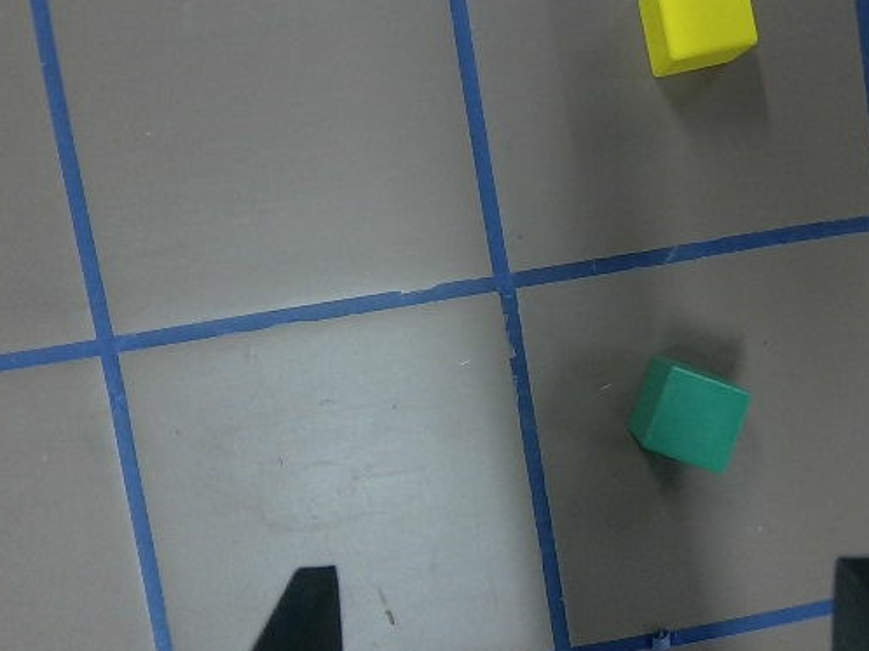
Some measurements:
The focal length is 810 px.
### is the green cube near (688, 412) thinner than 3 centimetres across
Answer yes or no.
no

